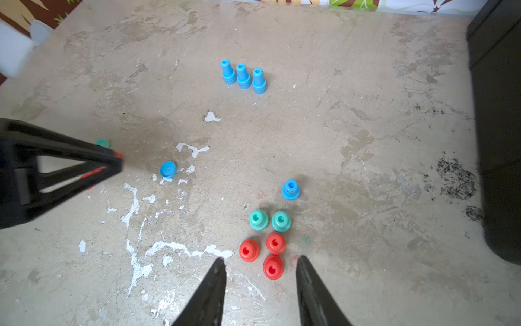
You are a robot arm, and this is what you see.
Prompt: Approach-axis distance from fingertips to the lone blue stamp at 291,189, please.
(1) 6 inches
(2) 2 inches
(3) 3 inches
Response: (1)

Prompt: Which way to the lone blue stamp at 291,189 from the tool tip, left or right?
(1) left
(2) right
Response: (2)

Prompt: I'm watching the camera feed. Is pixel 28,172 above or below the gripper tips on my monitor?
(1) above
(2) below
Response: (1)

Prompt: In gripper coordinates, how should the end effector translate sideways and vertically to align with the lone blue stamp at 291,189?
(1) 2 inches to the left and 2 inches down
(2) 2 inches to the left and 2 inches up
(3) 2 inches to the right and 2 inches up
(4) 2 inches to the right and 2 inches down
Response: (4)

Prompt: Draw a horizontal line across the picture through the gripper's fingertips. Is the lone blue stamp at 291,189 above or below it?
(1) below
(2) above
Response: (2)

